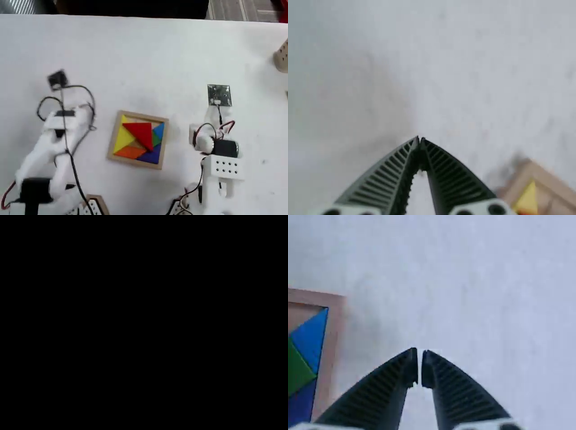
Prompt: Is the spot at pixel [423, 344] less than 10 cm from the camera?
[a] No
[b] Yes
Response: a

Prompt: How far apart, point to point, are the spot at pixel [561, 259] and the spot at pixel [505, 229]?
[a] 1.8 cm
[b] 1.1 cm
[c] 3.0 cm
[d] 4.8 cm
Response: d

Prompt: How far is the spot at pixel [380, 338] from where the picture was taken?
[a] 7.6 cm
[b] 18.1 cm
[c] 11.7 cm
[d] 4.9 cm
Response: b

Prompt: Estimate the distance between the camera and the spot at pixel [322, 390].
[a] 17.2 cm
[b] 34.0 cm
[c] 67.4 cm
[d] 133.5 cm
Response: a

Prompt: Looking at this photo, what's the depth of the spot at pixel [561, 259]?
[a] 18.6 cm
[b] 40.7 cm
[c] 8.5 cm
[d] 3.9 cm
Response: a

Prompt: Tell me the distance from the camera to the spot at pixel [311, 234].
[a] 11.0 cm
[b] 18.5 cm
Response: b

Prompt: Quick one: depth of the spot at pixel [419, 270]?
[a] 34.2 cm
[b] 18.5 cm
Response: b

